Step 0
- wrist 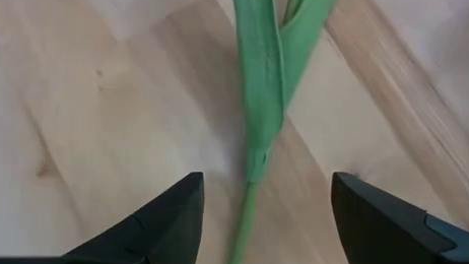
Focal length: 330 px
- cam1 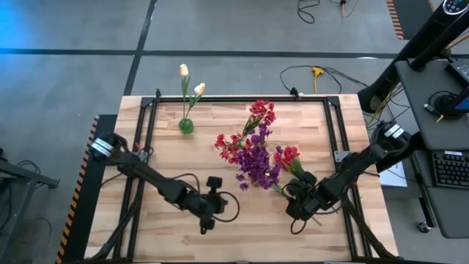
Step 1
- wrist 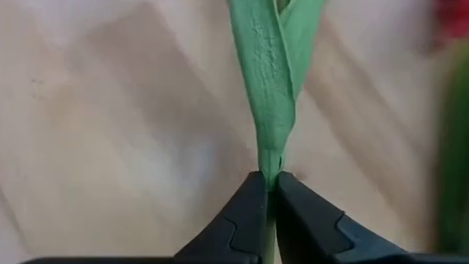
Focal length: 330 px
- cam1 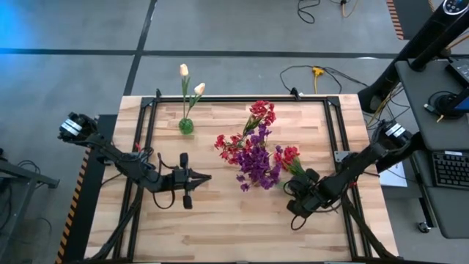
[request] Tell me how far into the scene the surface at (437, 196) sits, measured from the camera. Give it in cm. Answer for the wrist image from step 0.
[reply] The camera sees the surface at (437, 196) at a depth of 12.2 cm.
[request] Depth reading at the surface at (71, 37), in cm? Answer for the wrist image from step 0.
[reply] The camera is separated from the surface at (71, 37) by 13.8 cm.
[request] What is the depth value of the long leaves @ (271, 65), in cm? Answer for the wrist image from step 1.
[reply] The z-distance from the camera to the long leaves @ (271, 65) is 11.3 cm.
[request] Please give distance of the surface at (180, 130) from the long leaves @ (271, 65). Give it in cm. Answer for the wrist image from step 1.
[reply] From the surface at (180, 130) to the long leaves @ (271, 65) it is 4.4 cm.
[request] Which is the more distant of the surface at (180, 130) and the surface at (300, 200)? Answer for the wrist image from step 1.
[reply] Given the surface at (180, 130) and the surface at (300, 200), the farther one from the lens is the surface at (180, 130).
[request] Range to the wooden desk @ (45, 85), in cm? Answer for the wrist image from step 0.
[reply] Seen from the camera, the wooden desk @ (45, 85) lies at a depth of 13.6 cm.
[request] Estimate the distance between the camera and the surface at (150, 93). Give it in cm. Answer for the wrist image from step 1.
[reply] From where the picture was taken, the surface at (150, 93) is about 13.3 cm away.
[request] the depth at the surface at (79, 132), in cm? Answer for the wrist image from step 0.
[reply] The distance from the camera to the surface at (79, 132) is 13.3 cm.
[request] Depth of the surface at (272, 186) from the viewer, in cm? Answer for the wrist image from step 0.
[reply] Measured from the camera, the surface at (272, 186) is 12.6 cm away.
